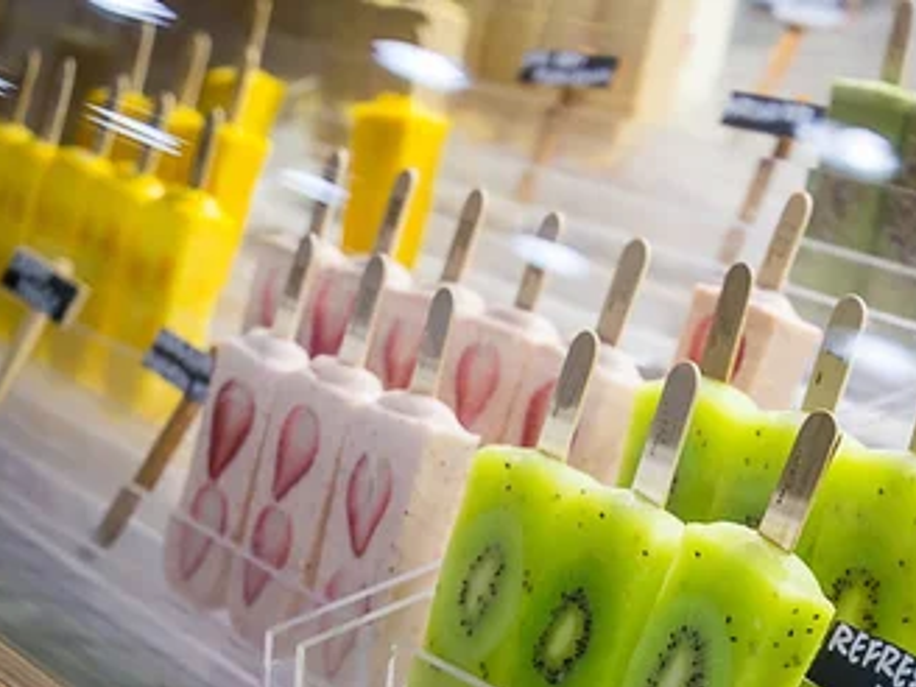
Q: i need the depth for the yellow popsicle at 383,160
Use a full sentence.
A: From the lens, the yellow popsicle at 383,160 is about 4.3 feet away.
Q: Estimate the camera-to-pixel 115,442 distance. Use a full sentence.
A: Measured from the camera, pixel 115,442 is 4.3 feet away.
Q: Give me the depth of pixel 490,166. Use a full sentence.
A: From the viewpoint of this photo, pixel 490,166 is 4.5 feet away.
